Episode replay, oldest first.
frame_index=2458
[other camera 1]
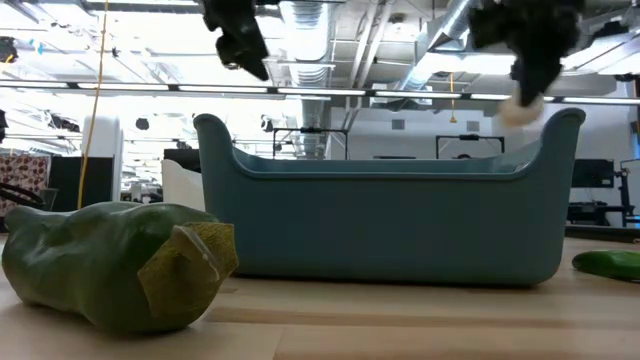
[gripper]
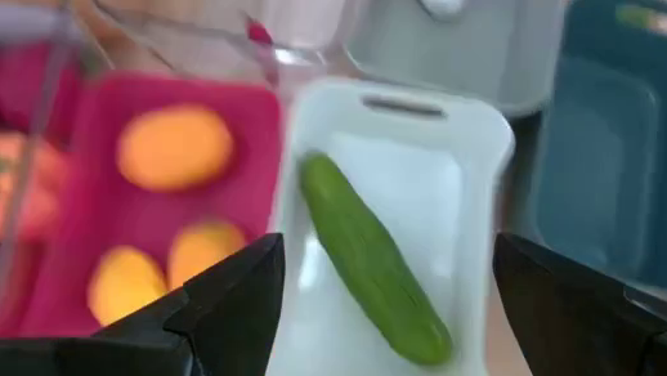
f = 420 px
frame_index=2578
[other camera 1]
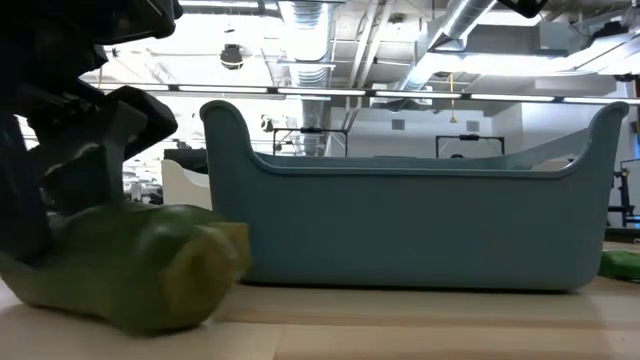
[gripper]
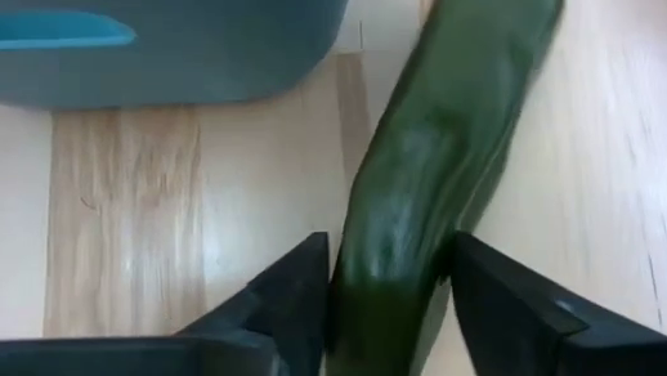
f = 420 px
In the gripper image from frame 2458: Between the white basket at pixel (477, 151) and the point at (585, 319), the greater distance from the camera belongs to the white basket at pixel (477, 151).
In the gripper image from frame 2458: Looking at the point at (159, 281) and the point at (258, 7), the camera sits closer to the point at (159, 281).
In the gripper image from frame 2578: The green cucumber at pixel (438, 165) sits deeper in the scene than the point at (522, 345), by 2 cm.
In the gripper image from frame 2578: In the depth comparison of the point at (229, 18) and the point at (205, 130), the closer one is the point at (229, 18).
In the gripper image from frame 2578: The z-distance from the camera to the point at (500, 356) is 8 cm.
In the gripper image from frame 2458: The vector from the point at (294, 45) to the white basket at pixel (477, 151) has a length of 18 cm.
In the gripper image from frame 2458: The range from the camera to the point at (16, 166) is 26 cm.
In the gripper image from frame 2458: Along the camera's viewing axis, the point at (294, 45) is 35 cm out.
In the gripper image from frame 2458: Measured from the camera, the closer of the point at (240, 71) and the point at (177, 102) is the point at (177, 102).
